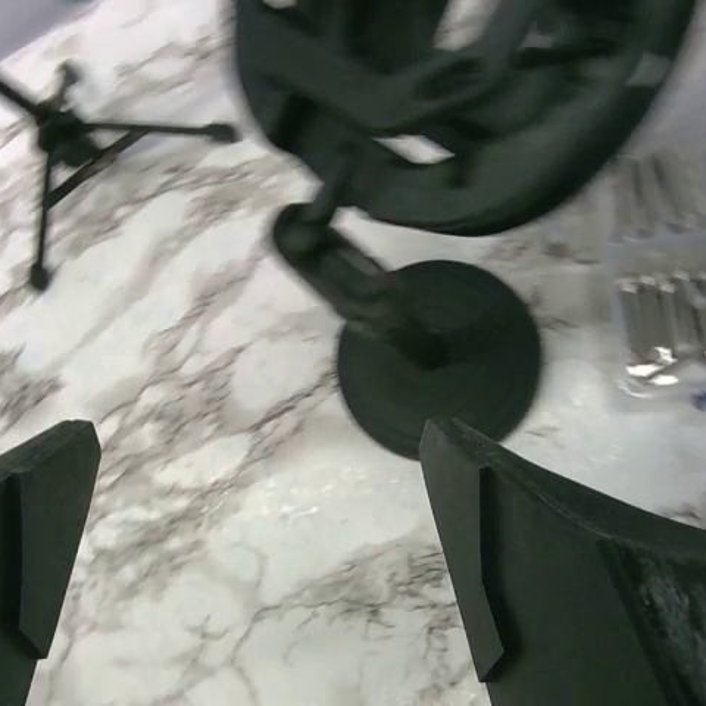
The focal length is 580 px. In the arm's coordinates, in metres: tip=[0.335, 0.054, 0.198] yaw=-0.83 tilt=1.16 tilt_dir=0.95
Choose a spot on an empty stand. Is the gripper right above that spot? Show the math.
Empty stand: at (441, 353)
Where the gripper would land: (416, 467)
Gap right in the image ≈ 0.022 m
Gap up in the image ≈ 0.056 m
Image right, in the arm's axes = (cos(yaw), sin(yaw)) = (cos(-0.83), sin(-0.83)) = (0.675, -0.738)
Image up, in the arm's axes = (-sin(yaw), cos(yaw)) = (0.738, 0.675)
Move = gap right · image right + gap up · image up = 0.022 · (0.675, -0.738) + 0.056 · (0.738, 0.675) = (0.056, 0.022) m
Goal = tip + move = (0.335, 0.054) + (0.056, 0.022) = (0.391, 0.076) m
Distance to move = √(0.056² + 0.022²) = 0.060 m
Lined up (within 0.02 m)? 0.060 ≥ 0.02, so no
